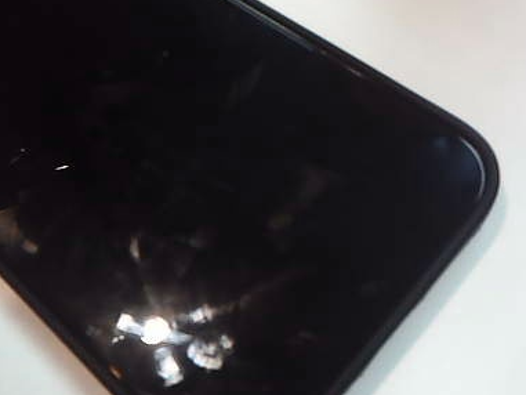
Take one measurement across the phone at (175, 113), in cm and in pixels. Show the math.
True span ≈ 8.2 cm
Endpoints: (6, 280), (277, 15)
Apparent span = √((277 - 6)² + (280 - 15)²) = 379 px
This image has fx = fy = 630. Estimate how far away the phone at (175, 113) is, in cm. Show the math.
Distance from the camera = focal length × true span / apparent span = 630 × 8.2 / 379 = 13.6 cm
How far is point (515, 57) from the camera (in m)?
0.132
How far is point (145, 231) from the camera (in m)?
0.127
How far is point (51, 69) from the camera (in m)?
0.149
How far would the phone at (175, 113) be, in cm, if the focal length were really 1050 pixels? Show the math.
Distance from the camera = focal length × true span / apparent span = 1050 × 8.2 / 379 = 22.7 cm
